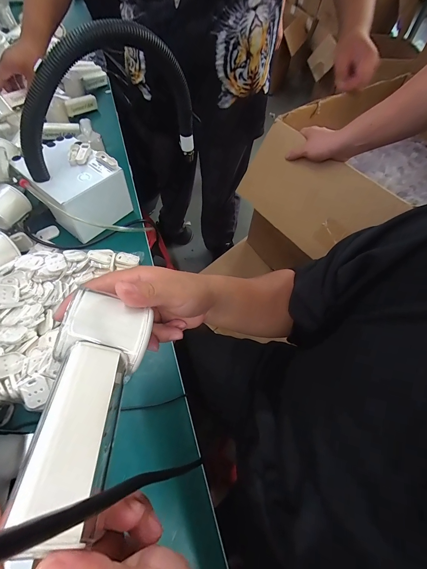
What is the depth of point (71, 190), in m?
0.46
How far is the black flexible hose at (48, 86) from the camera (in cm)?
44.5
